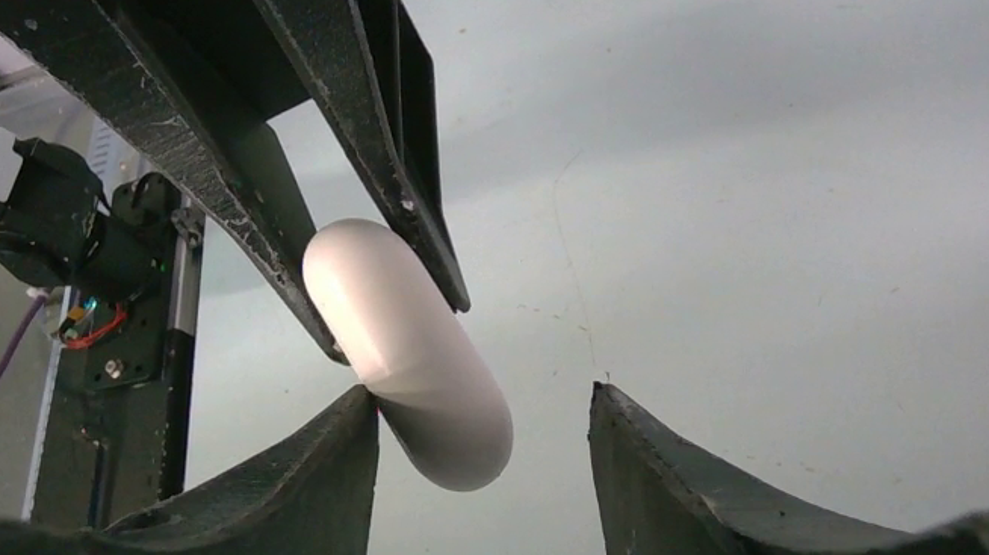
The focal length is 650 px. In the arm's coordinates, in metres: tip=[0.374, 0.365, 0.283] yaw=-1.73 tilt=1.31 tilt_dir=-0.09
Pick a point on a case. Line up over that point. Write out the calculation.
Case: pixel (409, 356)
Going straight down, the gripper lands at: (485, 396)
Error right in the image ≈ -0.011 m
Error up in the image ≈ 0.003 m
Image right, in the arm's axes = (cos(yaw), sin(yaw)) = (cos(-1.73), sin(-1.73)) = (-0.159, -0.987)
Image up, in the arm's axes = (-sin(yaw), cos(yaw)) = (0.987, -0.159)
Move = error right × image right + error up × image up = -0.011 × (-0.159, -0.987) + 0.003 × (0.987, -0.159) = (0.005, 0.010) m
New position = tip + move = (0.374, 0.365) + (0.005, 0.010) = (0.379, 0.375) m
Distance to move = √(0.005² + 0.010²) = 0.011 m
Lined up before moving (within 0.02 m)? 0.011 < 0.02, so yes
